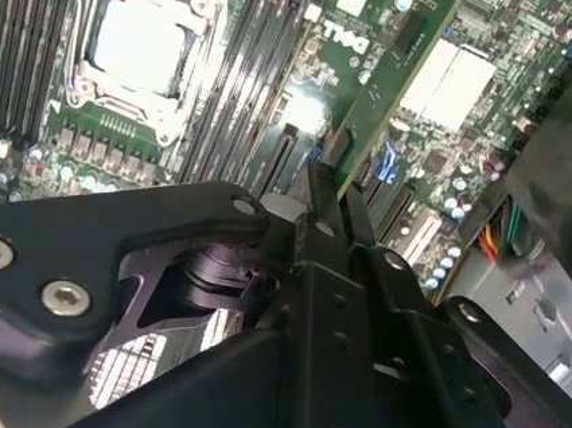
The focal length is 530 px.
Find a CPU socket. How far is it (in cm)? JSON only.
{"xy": [147, 31], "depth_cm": 28.5}
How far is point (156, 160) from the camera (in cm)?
33.1
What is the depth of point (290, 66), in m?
0.30
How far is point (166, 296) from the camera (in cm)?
10.6
